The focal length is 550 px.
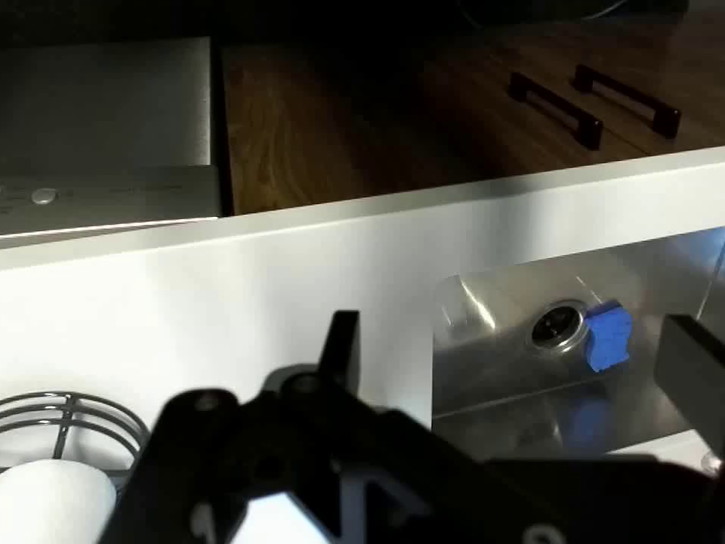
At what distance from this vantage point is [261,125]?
68.6 centimetres

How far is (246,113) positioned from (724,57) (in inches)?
28.64

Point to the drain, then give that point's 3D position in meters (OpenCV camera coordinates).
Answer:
(557,326), at (0.324, 0.091, 0.898)

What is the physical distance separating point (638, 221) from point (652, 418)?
0.557 meters

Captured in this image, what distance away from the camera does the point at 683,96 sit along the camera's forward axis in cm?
70.5

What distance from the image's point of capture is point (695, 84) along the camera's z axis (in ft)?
2.424

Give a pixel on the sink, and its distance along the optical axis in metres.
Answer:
[672, 279], 0.893 metres

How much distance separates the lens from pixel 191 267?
479 millimetres

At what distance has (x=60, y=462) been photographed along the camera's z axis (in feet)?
1.648

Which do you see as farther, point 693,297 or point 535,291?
point 693,297

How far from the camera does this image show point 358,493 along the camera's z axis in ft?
0.318

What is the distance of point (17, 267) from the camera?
0.445 m

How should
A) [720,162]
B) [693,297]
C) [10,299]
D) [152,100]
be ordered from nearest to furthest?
[10,299], [720,162], [152,100], [693,297]

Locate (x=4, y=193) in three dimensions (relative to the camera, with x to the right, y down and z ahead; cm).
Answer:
(-31.6, -7.0, 51.7)

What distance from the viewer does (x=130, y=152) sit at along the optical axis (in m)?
0.606

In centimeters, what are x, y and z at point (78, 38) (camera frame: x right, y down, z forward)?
(-51.2, -42.3, 105.0)

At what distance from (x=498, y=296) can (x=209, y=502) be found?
0.773 m

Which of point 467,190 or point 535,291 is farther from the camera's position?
point 535,291

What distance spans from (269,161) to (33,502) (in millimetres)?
370
